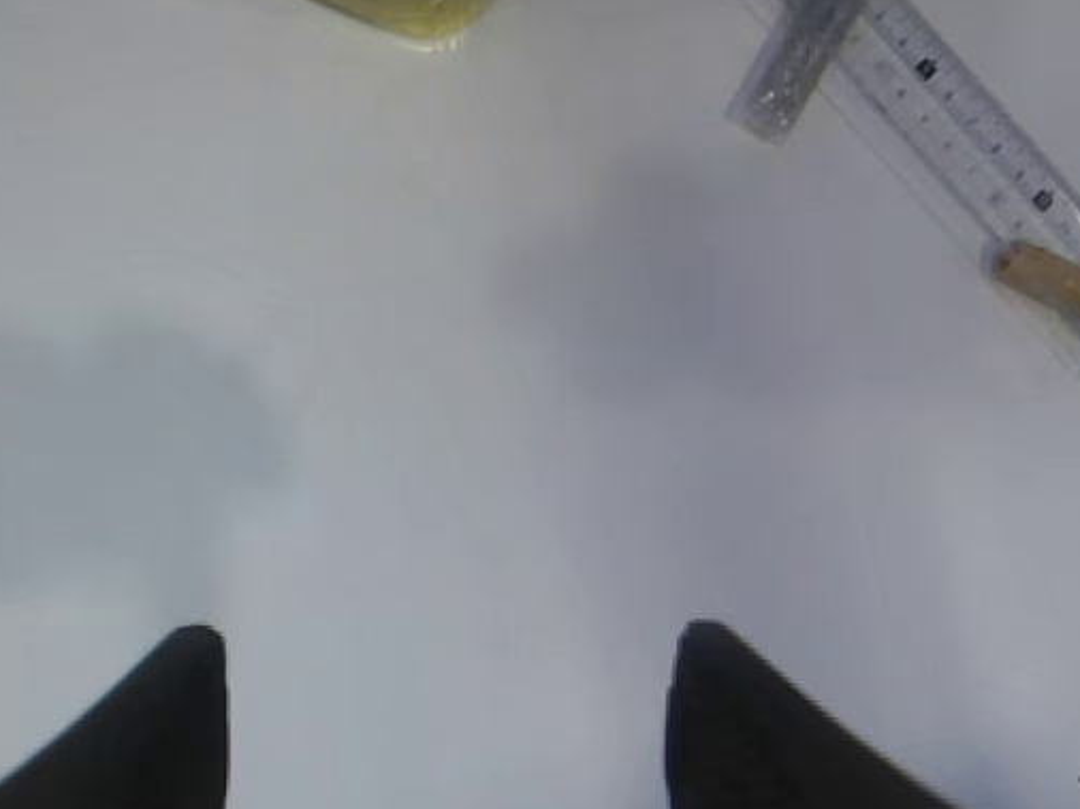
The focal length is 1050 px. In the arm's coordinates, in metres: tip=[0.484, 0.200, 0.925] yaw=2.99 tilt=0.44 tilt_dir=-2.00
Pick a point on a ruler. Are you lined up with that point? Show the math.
Ruler: at (953, 114)
Where the gripper would land: (360, 568)
Offset right in the image ≈ 0.175 m
Offset up in the image ≈ 0.135 m
Image right, in the arm's axes = (cos(yaw), sin(yaw)) = (cos(2.99), sin(2.99)) = (-0.989, 0.151)
Image up, in the arm's axes = (-sin(yaw), cos(yaw)) = (-0.151, -0.989)
Move = offset right * image right + offset up * image up = 0.175 * (-0.989, 0.151) + 0.135 * (-0.151, -0.989) = (-0.193, -0.107) m
New position = tip + move = (0.484, 0.200) + (-0.193, -0.107) = (0.291, 0.093) m
Distance to move = sqrt((-0.193)^2 + (-0.107)^2) = 0.221 m
Lined up (within 0.02 m)? 0.221 >= 0.02, so no
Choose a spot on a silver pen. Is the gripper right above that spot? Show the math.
Silver pen: at (810, 39)
Where the gripper would land: (360, 568)
Offset right in the image ≈ 0.130 m
Offset up in the image ≈ 0.154 m
Image right, in the arm's axes = (cos(yaw), sin(yaw)) = (cos(2.99), sin(2.99)) = (-0.989, 0.151)
Image up, in the arm's axes = (-sin(yaw), cos(yaw)) = (-0.151, -0.989)
Move = offset right * image right + offset up * image up = 0.130 * (-0.989, 0.151) + 0.154 * (-0.151, -0.989) = (-0.152, -0.133) m
New position = tip + move = (0.484, 0.200) + (-0.152, -0.133) = (0.332, 0.067) m
Distance to move = sqrt((-0.152)^2 + (-0.133)^2) = 0.202 m
Lined up (within 0.02 m)? 0.202 >= 0.02, so no
